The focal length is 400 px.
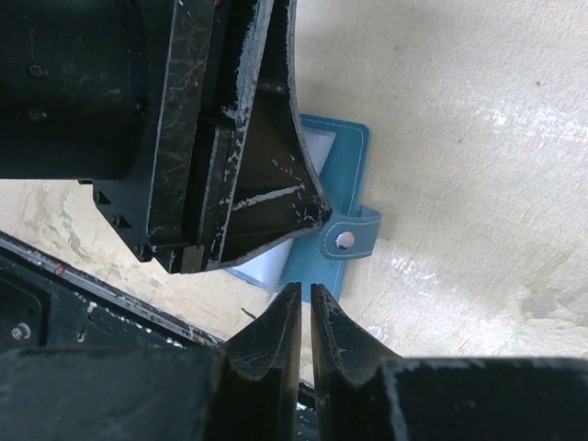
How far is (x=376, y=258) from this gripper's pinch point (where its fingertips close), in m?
0.088

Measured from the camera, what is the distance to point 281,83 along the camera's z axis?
12.8 cm

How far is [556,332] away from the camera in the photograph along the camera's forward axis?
0.650 ft

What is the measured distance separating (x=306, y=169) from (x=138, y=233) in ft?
0.241

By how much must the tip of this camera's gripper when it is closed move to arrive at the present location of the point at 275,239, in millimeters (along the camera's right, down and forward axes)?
(-12, -21, 16)

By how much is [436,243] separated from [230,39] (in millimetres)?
150

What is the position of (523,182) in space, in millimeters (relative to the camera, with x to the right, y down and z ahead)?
(112, -19, 190)

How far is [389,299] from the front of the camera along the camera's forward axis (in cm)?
22.6

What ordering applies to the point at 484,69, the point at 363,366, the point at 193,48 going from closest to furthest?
the point at 363,366
the point at 193,48
the point at 484,69

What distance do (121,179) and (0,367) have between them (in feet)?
0.316

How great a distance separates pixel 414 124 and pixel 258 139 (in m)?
0.098

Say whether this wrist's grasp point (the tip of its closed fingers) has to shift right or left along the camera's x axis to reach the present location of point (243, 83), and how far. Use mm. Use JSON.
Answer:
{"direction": "left", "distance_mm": 18}

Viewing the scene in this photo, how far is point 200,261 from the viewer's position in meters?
0.126

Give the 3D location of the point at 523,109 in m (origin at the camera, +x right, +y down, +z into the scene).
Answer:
(0.109, -0.053, 0.184)

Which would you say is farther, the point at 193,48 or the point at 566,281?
the point at 566,281

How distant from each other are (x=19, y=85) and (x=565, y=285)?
23.0cm

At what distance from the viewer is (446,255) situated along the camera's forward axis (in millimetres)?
210

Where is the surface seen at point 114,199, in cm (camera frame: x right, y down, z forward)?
(-5.8, -0.7, 13.0)

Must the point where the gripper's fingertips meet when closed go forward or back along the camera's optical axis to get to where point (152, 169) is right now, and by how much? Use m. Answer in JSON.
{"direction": "back", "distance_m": 0.042}

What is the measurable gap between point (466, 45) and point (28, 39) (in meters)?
0.177

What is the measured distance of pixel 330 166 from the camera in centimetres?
21.1

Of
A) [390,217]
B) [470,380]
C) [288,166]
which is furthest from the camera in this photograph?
[390,217]

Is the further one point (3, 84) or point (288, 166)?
point (288, 166)

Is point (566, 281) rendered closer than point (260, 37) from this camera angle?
No

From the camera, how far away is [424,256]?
0.703ft

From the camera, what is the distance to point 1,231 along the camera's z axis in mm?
330

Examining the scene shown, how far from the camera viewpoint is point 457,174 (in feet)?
0.657
